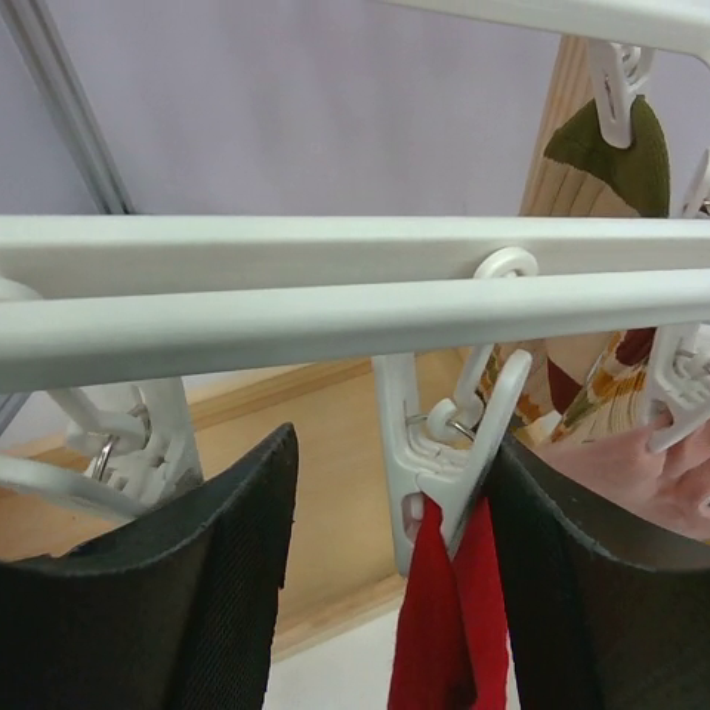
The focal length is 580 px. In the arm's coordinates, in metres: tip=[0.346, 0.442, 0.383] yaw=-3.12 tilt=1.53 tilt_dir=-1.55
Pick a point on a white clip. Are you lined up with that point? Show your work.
White clip: at (437, 444)
Spot straight below the gripper: (387, 679)
Gap right in the image ≈ 0.011 m
Gap up in the image ≈ -0.011 m, ignoring height (the point only appears above the landing spot because of the viewpoint)
Image right, in the arm's axes = (cos(yaw), sin(yaw)) = (cos(-3.12), sin(-3.12)) = (-1.000, -0.022)
Image up, in the arm's axes = (-sin(yaw), cos(yaw)) = (0.022, -1.000)
Move = gap right × image right + gap up × image up = 0.011 × (-1.000, -0.022) + (-0.011) × (0.022, -1.000) = (-0.011, 0.011) m
New position = tip + move = (0.346, 0.442) + (-0.011, 0.011) = (0.335, 0.453) m
Distance to move = √((-0.011)² + 0.011²) = 0.016 m
Lined up (within 0.02 m)? 0.016 < 0.02, so yes
